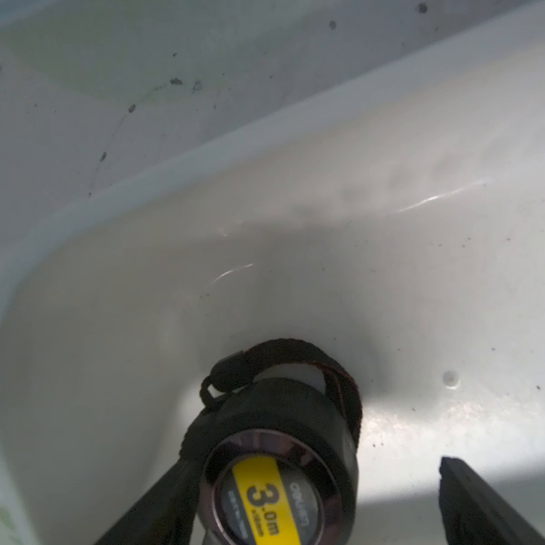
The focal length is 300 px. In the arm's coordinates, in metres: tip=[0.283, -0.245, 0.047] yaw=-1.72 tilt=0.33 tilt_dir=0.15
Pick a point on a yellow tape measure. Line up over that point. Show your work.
Yellow tape measure: at (259, 483)
Spot straight below the gripper: (317, 465)
Gap right in the picture ≈ -0.017 m
Gap up in the picture ≈ -0.006 m
Picture right, in the arm's axes = (cos(yaw), sin(yaw)) = (cos(-1.72), sin(-1.72)) = (-0.149, -0.989)
Picture up, in the arm's axes = (-sin(yaw), cos(yaw)) = (0.989, -0.149)
Move = gap right × picture right + gap up × picture up = -0.017 × (-0.149, -0.989) + (-0.006) × (0.989, -0.149) = (-0.003, 0.018) m
Target = tip + move = (0.283, -0.245) + (-0.003, 0.018) = (0.280, -0.227) m
Length of the move = √((-0.003)² + 0.018²) = 0.018 m
Lined up before moving (within 0.02 m)? 0.018 < 0.02, so yes
